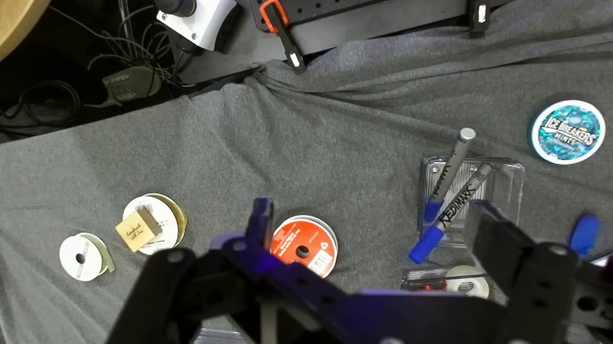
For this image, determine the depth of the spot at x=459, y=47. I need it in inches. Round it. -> 18 in
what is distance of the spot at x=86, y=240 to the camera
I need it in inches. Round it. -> 24 in
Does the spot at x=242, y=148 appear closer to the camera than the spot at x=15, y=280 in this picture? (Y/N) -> Y
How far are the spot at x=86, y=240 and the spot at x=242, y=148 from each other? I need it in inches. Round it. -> 13 in
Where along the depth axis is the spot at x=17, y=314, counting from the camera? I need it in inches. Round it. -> 27 in
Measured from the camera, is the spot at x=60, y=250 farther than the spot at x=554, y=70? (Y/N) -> Y
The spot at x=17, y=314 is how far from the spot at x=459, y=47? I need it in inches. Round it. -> 35 in
